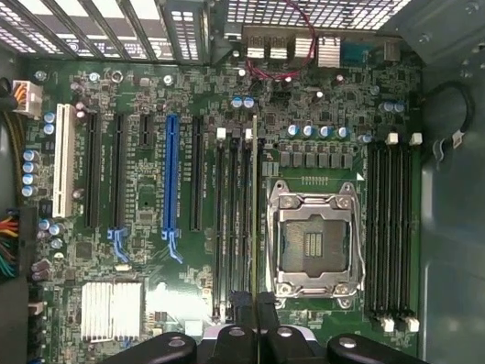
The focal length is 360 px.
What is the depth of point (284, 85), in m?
0.29
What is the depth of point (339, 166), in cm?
29.6
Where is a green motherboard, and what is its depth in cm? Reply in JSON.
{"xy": [237, 121], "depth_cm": 29.2}
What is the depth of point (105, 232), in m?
0.28
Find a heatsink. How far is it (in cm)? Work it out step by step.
Position in the image: (111, 304)
Opposite edges: (82, 312), (141, 312)
Size in pixels = 141 - 82 = 59 px
Physical size ≈ 4.5 cm
Distance from the camera = focal length * physical size / size in pixels = 360 * 4.5 / 59 = 27.5 cm
